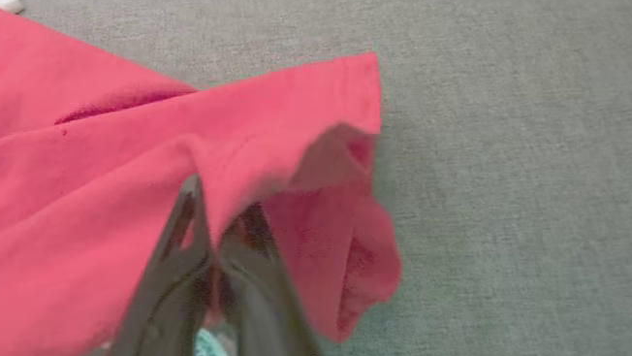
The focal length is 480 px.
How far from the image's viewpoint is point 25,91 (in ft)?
0.675

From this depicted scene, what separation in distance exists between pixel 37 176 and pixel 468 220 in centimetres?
18.4

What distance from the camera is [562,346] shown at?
0.195 meters

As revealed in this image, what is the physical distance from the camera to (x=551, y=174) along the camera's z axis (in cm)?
22.2

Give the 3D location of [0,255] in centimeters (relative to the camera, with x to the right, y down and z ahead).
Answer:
(-13.1, 3.4, 17.9)

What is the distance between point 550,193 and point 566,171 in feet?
0.043

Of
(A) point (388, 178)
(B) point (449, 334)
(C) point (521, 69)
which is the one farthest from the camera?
(C) point (521, 69)

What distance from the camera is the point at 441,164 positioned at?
22.2cm

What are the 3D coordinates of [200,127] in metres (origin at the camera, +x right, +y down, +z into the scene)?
(-0.049, -0.021, 0.196)

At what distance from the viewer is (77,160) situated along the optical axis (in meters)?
0.192

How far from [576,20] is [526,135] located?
7.6cm

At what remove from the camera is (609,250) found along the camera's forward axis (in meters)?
0.209

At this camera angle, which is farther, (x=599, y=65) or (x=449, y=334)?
(x=599, y=65)

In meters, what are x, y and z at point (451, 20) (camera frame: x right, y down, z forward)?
(0.068, -0.081, 0.259)

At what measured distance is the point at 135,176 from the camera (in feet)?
0.577

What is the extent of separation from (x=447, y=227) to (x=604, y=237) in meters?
0.058

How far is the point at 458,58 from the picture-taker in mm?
248

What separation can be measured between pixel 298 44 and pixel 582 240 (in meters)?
0.151

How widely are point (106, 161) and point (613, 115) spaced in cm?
22.1

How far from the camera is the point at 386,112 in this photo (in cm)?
23.3

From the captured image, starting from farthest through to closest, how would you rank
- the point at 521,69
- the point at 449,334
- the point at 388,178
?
the point at 521,69, the point at 388,178, the point at 449,334

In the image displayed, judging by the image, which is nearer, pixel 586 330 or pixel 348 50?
pixel 586 330

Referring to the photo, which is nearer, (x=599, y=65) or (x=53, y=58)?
(x=53, y=58)
